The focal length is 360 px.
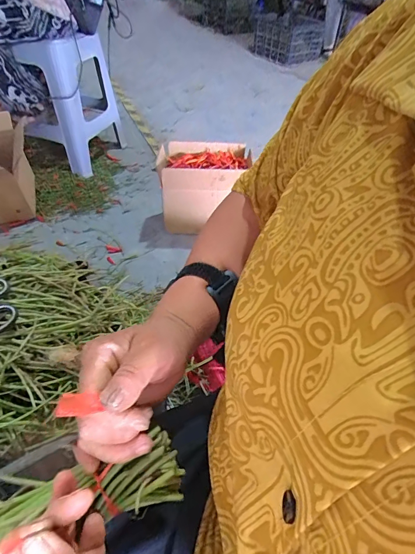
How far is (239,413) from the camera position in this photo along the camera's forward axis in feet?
0.651

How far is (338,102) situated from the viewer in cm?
21.8

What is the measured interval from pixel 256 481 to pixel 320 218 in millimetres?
134

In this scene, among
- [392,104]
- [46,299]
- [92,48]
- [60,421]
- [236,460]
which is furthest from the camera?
[92,48]

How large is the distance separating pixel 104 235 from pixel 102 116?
656 mm

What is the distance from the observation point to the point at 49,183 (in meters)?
1.439

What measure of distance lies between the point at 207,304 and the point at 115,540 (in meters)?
0.194

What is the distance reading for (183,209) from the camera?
1198mm

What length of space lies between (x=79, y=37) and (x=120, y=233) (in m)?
0.805

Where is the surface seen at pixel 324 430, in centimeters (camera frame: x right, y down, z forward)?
(4.6, 6.0, 14.2)

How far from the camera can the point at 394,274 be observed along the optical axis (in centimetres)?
15.1

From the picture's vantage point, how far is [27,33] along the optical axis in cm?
129.8

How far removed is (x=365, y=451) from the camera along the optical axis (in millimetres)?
127

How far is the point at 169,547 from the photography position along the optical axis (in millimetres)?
276

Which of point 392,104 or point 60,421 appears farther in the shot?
point 60,421

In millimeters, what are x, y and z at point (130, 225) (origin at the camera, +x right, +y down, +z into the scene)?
(-280, -187, 1315)

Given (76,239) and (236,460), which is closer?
(236,460)

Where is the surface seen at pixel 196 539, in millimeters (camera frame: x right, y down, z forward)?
(-9, 203, 281)

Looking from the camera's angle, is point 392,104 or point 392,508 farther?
point 392,104

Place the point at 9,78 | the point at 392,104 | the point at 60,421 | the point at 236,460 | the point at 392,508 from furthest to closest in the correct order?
the point at 9,78, the point at 60,421, the point at 236,460, the point at 392,104, the point at 392,508

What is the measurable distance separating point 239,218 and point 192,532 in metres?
0.274

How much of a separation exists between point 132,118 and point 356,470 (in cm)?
222.4

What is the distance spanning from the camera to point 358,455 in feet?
0.422
